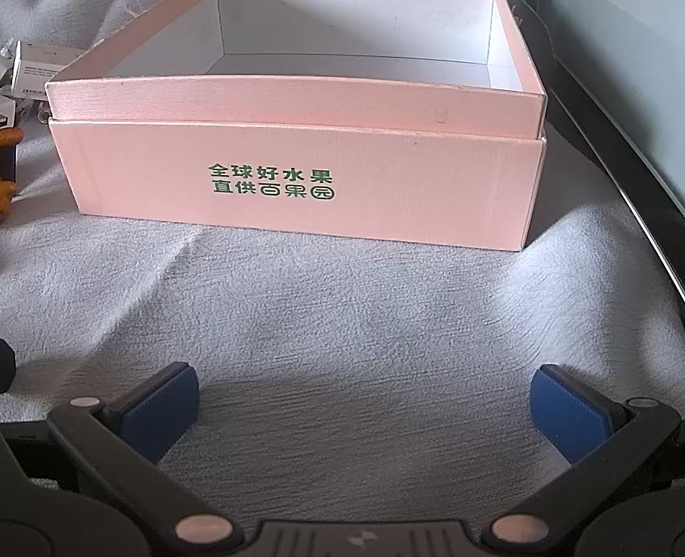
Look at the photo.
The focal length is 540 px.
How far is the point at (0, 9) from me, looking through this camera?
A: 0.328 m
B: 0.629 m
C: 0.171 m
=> A
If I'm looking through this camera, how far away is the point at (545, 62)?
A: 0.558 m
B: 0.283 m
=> B
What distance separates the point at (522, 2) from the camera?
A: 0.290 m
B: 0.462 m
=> A
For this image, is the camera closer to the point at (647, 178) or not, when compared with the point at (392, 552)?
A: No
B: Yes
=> A
